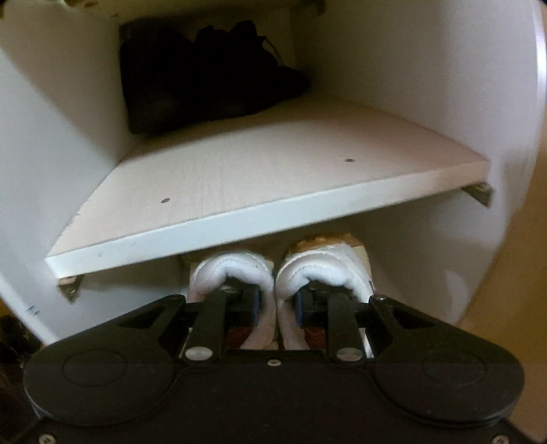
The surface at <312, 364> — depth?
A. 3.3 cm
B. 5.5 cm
B
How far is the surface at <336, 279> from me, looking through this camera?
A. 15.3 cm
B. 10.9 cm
B
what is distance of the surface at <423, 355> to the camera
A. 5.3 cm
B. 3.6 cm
A
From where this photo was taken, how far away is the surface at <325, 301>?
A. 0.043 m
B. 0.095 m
B
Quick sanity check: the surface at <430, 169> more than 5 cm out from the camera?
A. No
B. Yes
B
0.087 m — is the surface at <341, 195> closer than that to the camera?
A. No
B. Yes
A
